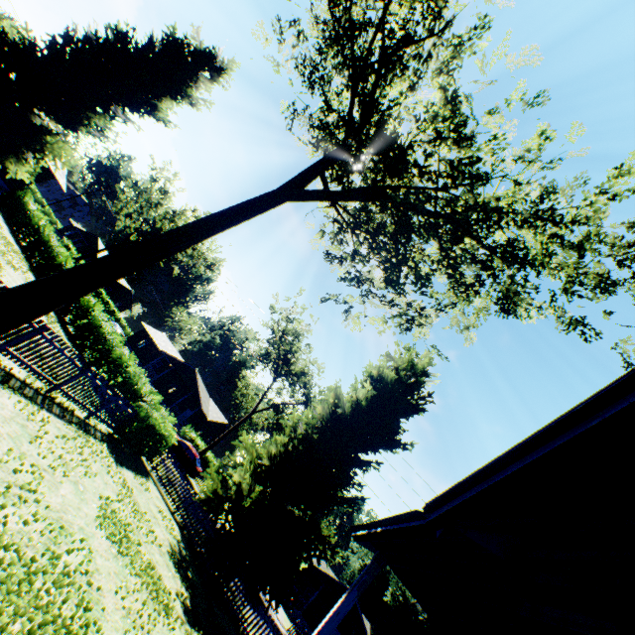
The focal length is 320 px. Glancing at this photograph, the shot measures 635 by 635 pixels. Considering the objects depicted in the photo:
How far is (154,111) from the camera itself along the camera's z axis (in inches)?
960

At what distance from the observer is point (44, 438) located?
26.1 ft

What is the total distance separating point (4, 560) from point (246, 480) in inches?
382

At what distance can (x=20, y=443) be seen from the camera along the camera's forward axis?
6.89 meters

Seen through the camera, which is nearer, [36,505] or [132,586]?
[36,505]

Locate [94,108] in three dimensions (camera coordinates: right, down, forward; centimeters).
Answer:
(-1534, -1438, 2186)

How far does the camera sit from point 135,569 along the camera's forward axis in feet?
26.7

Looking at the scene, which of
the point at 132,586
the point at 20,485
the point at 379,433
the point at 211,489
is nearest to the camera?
the point at 20,485

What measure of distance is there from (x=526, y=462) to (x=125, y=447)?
1692 centimetres

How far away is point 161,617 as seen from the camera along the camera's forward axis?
789cm

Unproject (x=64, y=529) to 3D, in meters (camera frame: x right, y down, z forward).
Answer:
(-5.05, 4.24, 6.35)

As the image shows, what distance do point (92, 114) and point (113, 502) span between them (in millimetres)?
24628

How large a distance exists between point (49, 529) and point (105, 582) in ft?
5.82

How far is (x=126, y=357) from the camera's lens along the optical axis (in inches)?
734

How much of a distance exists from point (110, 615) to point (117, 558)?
185 centimetres

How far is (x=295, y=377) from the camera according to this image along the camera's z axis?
4453cm

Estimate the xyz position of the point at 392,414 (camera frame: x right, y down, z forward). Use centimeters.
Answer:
(414, 535, 1755)

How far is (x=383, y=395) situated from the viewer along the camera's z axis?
58.7 feet

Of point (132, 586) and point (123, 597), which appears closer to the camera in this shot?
point (123, 597)

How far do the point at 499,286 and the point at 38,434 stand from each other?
1293cm

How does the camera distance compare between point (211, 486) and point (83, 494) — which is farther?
point (211, 486)

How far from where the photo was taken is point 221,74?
87.2 feet

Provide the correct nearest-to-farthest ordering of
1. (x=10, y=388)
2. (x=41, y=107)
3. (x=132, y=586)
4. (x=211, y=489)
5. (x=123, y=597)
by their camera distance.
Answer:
(x=123, y=597), (x=132, y=586), (x=10, y=388), (x=211, y=489), (x=41, y=107)
